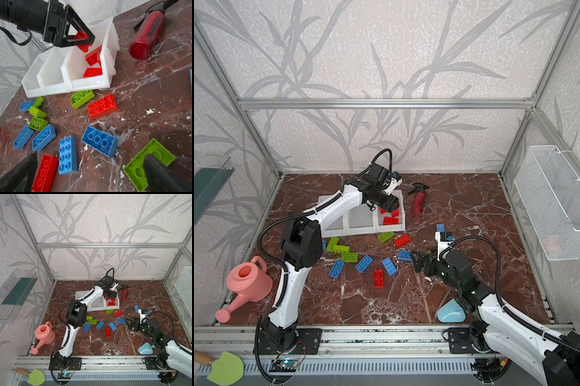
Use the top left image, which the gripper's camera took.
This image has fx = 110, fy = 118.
Q: For alignment with the lime green lego near (136, 168), what lateral step should the arm take?
Options: 2.8 inches right | 2.8 inches left
A: 2.8 inches right
Q: Quick check: fingertips to the lime green lego near (136, 168), along the approach axis, how far?
Options: 1.4 inches | 2.5 inches | 0.7 inches
A: 1.4 inches
